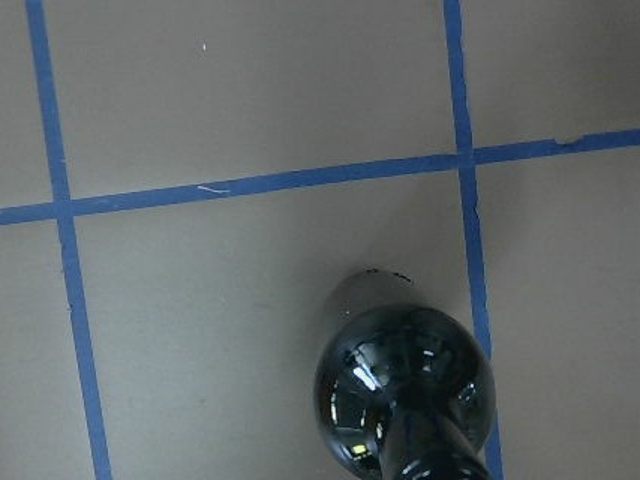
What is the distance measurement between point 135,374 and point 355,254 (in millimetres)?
154

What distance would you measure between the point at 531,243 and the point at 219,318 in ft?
0.639

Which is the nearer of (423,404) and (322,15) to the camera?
(423,404)

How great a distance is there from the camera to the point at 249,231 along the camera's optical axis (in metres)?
0.420

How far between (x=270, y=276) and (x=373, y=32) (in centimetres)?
15.7

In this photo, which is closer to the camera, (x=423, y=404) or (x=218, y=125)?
(x=423, y=404)

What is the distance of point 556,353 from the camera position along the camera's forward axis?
0.425 m

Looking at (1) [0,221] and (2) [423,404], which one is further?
(1) [0,221]

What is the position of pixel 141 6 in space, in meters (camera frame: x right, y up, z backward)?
(-0.104, 0.136, -0.411)

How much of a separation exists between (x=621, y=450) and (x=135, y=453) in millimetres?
303

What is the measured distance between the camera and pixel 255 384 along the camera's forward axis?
0.426 metres

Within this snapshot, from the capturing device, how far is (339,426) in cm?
26.1

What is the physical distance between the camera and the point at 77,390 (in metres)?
0.427

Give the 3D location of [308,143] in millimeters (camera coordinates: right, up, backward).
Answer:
(-7, 58, -416)

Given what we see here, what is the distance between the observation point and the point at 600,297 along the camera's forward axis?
16.64 inches

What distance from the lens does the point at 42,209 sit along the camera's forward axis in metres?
0.419

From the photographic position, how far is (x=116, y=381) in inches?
16.79

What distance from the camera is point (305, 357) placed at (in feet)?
1.395

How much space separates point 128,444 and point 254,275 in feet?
0.431

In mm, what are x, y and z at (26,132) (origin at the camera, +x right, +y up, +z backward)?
(-174, 63, -416)

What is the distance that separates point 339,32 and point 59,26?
0.538 ft
